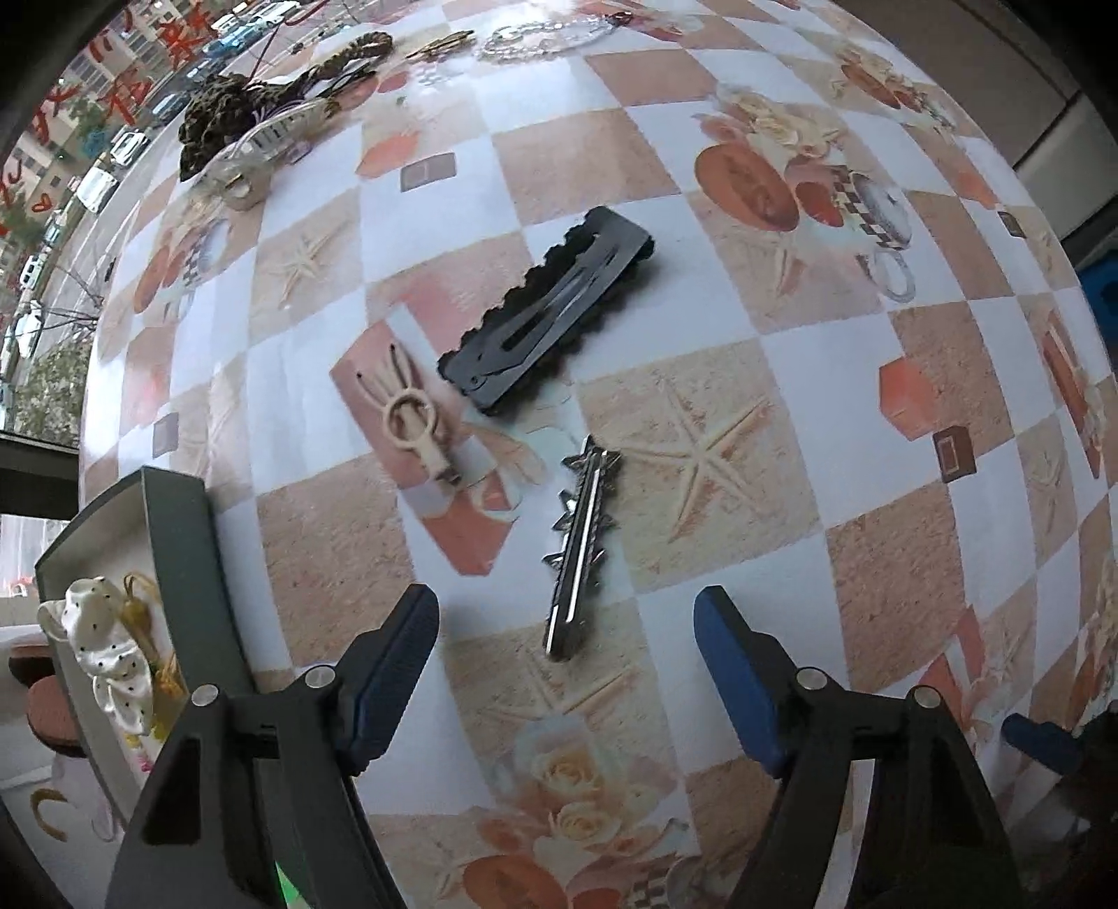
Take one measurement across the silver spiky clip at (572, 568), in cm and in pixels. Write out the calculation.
Physical size ≈ 6.3 cm
Endpoints: (554, 659), (597, 445)
Size in pixels = sqrt((597 - 554)^2 + (659 - 445)^2) = 218 px
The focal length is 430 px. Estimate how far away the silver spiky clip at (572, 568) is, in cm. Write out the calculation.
Distance from the camera = focal length * physical size / size in pixels = 430 * 6.3 / 218 = 12.4 cm
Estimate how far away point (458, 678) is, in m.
0.124
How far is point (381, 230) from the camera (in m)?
0.146
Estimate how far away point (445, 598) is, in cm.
12.7
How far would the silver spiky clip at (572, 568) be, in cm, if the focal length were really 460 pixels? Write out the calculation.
Distance from the camera = focal length * physical size / size in pixels = 460 * 6.3 / 218 = 13.3 cm
